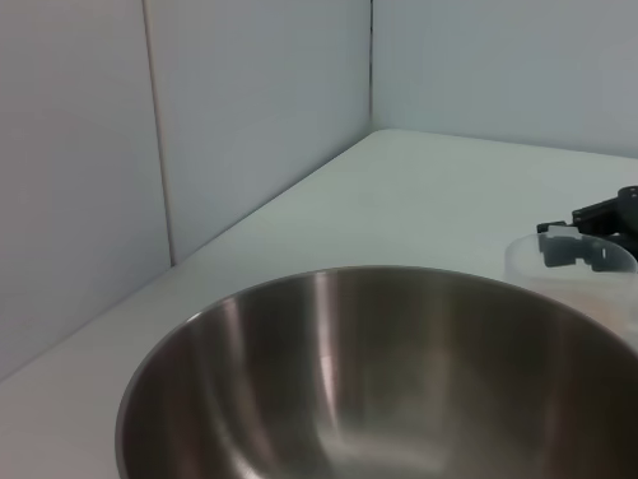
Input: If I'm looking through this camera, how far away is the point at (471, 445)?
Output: About 40.4 centimetres.
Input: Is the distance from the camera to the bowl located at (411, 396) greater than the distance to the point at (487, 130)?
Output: No.
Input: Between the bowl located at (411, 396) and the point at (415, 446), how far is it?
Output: About 2.5 centimetres.
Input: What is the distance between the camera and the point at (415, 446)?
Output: About 41.2 centimetres.
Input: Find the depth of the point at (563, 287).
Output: About 46.4 centimetres.
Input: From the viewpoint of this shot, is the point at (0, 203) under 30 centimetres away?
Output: No.
